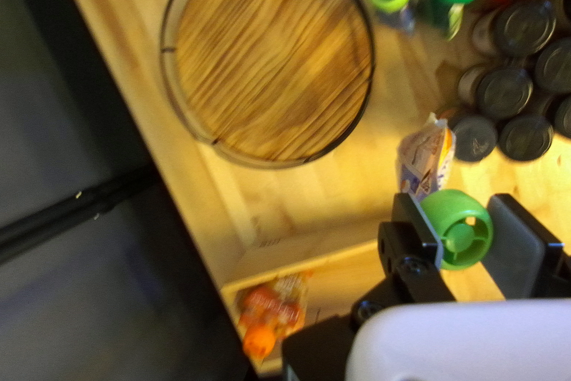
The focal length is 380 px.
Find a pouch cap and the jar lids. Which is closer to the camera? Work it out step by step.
Pouch cap: at (466, 215), depth ≈ 14.3 cm
Jar lids: at (526, 138), depth ≈ 32.7 cm
Depths: 14.3 < 32.7
Closer: pouch cap
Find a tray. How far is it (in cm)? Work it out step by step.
Position in the image: (274, 63)
Edge pixels: (164, 80), (372, 80)
Size in pixels = 372 - 164 = 208 px
Physical size ≈ 24.6 cm
Distance = focal length × physical size / size in pixels = 380 × 24.6 / 208 = 44.9 cm
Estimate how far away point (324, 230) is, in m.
0.51
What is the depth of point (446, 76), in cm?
41.9
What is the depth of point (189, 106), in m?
0.46
